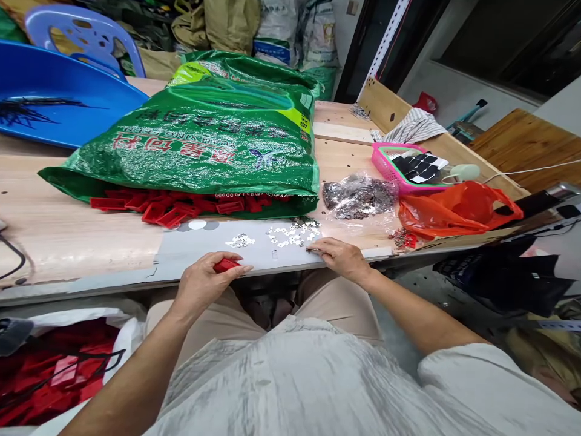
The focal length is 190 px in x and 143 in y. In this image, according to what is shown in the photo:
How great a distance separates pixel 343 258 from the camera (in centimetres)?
34.6

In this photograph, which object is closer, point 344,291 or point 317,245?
point 317,245

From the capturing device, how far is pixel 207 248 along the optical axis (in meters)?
0.413

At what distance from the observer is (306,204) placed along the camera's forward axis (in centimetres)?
46.5

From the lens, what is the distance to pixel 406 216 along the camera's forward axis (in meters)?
0.492

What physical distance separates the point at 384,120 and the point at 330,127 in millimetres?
283

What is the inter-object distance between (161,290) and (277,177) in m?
0.406

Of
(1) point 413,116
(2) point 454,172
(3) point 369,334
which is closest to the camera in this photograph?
(3) point 369,334

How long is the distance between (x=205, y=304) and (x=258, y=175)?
0.333 m

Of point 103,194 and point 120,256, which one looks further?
point 103,194

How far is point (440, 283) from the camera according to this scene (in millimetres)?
1021

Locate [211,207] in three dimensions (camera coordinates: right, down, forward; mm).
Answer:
(-175, -31, 466)

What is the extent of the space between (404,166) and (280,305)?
0.887 m

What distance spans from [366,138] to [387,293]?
75.1 cm

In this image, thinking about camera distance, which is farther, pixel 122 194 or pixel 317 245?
pixel 122 194

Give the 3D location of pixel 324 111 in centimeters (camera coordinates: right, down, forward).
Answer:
(17.4, -70.4, 93.6)

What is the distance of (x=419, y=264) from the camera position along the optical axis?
2.361ft

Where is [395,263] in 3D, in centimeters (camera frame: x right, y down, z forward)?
(45.8, 26.1, 78.0)

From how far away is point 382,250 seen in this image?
43.3 cm

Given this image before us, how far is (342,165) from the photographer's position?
0.653 m

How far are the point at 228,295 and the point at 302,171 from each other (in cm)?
42.4

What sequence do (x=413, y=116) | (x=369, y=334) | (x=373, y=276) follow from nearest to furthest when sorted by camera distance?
(x=373, y=276) → (x=369, y=334) → (x=413, y=116)

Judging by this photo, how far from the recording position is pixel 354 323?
1.260 ft
